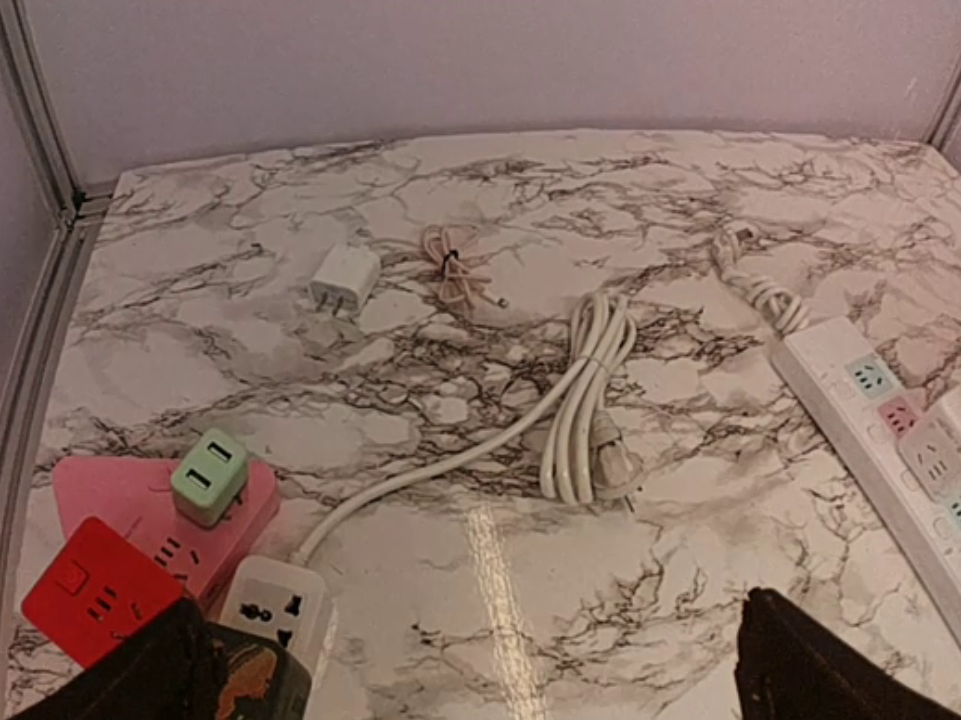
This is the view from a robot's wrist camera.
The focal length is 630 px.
How far is the plug at 344,281 displaced sideways from the gripper fingers? Tell me briefly. -> 9.4 centimeters to the left or so.
remaining end effector advance to the plug at 344,281? Tell me briefly. -> About 35.6 centimeters along the axis.
